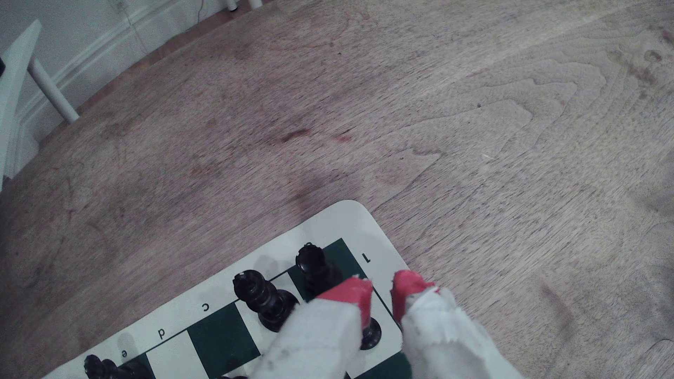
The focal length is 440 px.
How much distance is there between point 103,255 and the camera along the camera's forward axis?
0.905 feet

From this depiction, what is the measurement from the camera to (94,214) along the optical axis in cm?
29.7

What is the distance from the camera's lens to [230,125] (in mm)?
317

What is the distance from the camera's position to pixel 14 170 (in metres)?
1.272

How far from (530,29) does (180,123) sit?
1.032 feet

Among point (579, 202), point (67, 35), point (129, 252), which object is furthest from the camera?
point (67, 35)

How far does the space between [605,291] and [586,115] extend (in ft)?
0.450

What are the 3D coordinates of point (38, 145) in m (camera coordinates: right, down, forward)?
(-1.567, -0.262, 1.548)

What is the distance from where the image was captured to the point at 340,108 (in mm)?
309

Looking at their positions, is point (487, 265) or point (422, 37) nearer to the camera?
point (487, 265)

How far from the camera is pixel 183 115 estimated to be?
33.2cm

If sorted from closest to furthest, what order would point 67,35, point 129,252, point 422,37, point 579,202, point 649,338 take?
point 649,338, point 579,202, point 129,252, point 422,37, point 67,35

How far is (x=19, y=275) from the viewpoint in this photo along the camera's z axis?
280 millimetres

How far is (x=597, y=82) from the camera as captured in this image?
0.293 metres

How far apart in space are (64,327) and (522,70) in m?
0.421

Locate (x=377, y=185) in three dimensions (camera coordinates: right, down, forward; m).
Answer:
(0.015, -0.008, 0.272)

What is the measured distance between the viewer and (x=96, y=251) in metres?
0.279

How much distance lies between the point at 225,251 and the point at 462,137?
173 mm

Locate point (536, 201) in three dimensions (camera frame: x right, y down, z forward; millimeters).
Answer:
(114, 2, 251)

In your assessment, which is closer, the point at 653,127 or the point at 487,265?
the point at 487,265

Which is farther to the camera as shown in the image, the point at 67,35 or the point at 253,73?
the point at 67,35

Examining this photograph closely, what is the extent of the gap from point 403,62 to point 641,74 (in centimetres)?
22.8
